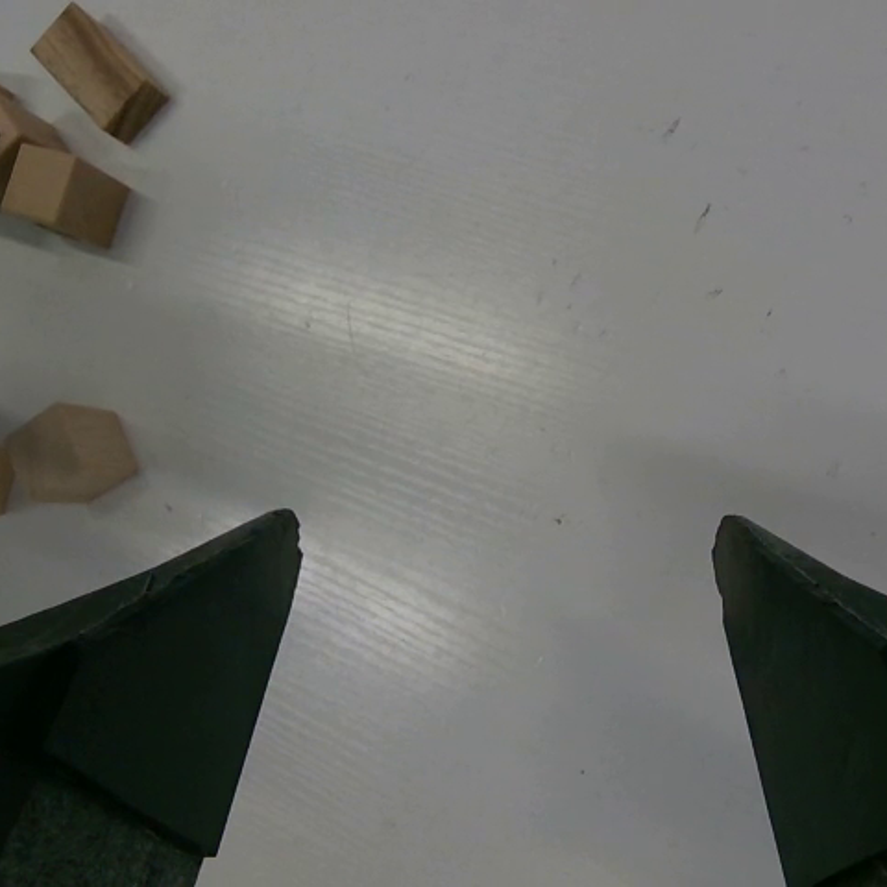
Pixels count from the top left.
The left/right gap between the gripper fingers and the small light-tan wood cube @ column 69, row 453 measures 6.8 in to the left.
